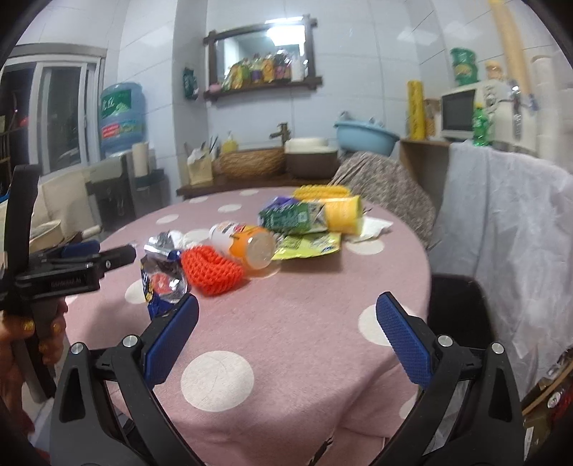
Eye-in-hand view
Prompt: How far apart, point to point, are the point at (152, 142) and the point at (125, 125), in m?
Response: 0.218

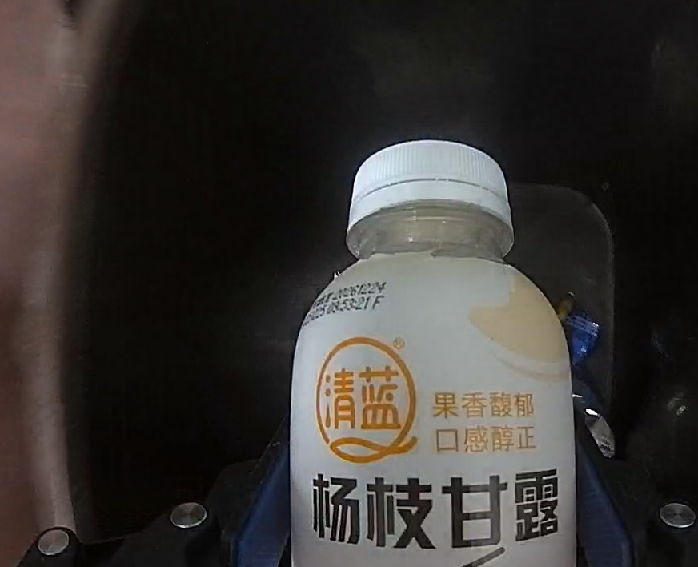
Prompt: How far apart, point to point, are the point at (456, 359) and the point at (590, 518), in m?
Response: 0.041

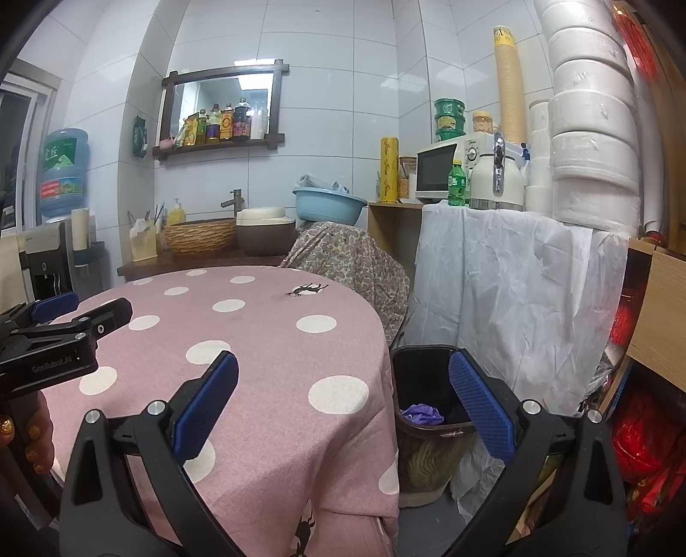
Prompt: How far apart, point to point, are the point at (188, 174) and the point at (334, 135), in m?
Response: 0.862

